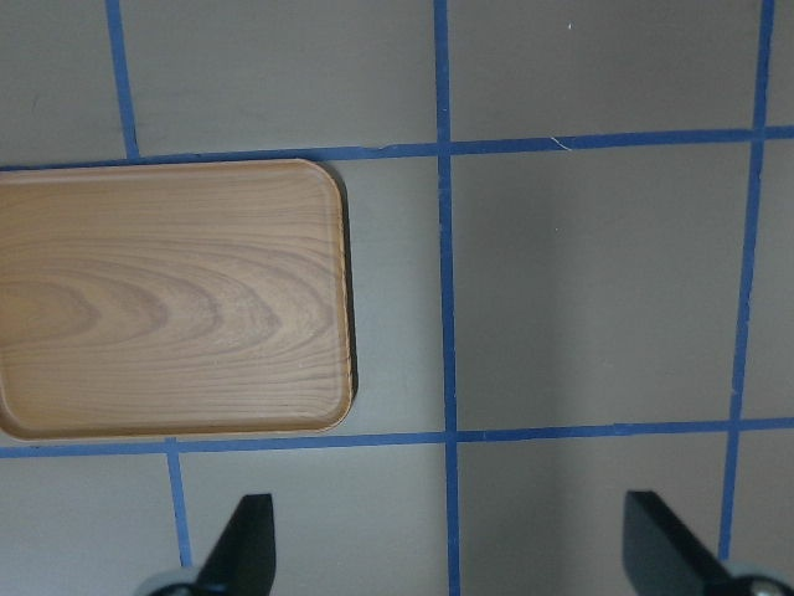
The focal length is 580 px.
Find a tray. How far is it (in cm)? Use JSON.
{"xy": [175, 294], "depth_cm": 47.1}
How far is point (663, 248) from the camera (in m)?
0.462
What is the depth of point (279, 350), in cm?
48.0
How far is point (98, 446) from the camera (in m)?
0.500
